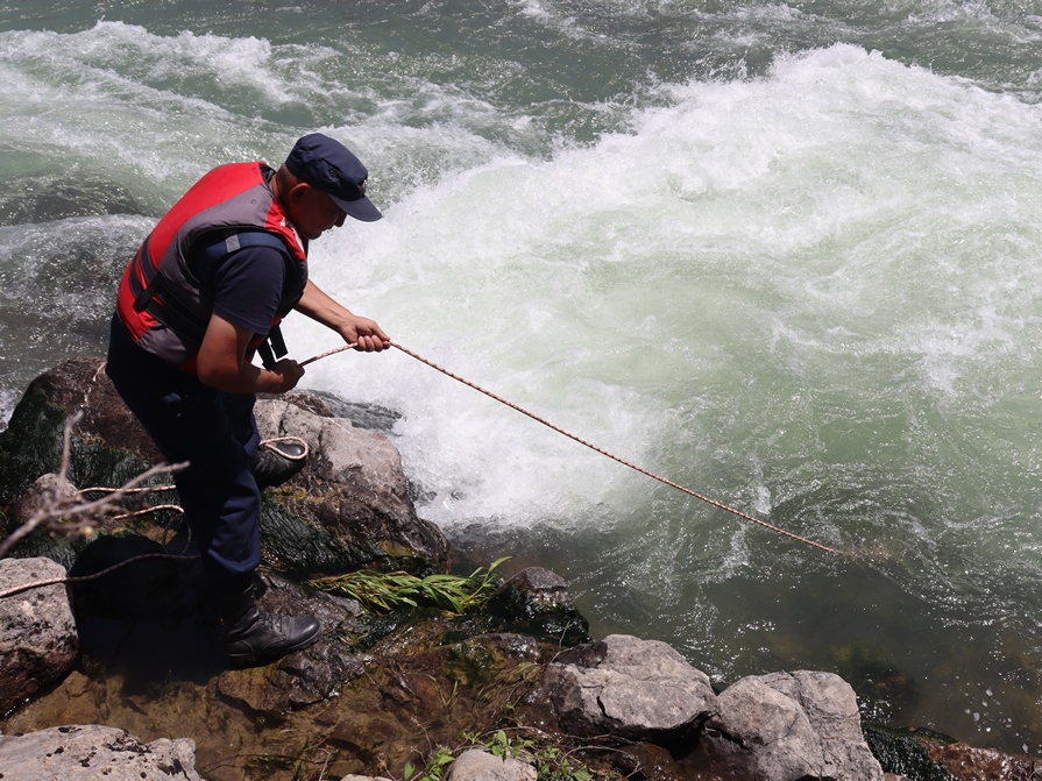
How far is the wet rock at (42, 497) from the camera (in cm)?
433.6
